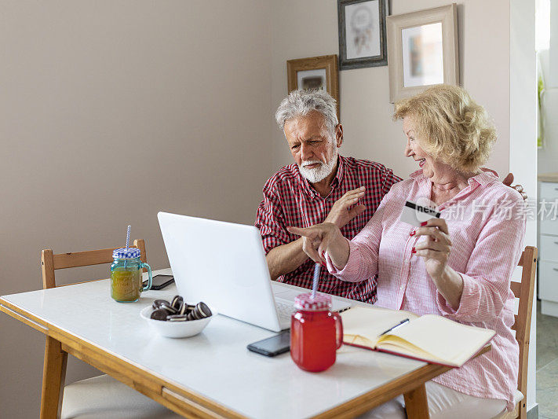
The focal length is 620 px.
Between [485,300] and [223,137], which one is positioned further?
[223,137]

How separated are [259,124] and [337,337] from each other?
211cm

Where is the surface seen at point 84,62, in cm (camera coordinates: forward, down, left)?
(246, -59, 78)

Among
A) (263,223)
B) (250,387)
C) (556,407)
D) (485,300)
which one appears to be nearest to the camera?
(250,387)

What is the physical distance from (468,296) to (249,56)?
193 cm

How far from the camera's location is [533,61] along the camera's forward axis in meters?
2.29

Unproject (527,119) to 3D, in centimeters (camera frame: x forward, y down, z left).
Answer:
(231, -34, -93)

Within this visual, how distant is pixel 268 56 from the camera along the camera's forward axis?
3154mm

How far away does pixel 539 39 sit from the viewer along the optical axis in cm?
445

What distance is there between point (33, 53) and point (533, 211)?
1.90 metres

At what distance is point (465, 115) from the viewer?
1.76 meters

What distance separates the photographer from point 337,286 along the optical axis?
6.87ft

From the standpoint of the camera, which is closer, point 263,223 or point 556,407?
point 263,223

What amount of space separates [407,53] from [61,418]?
186 cm

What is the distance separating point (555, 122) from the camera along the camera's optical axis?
4308mm

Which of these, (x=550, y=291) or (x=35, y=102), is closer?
(x=35, y=102)

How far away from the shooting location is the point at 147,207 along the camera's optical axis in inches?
107

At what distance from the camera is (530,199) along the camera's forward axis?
2357mm

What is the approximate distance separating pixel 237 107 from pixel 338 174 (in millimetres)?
1001

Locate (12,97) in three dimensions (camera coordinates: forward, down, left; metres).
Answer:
(2.27, -0.41, 0.98)

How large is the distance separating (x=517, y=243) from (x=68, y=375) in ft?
5.95

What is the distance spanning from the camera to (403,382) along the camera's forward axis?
1104 mm

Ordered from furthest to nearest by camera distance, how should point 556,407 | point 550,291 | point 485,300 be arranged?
point 550,291
point 556,407
point 485,300
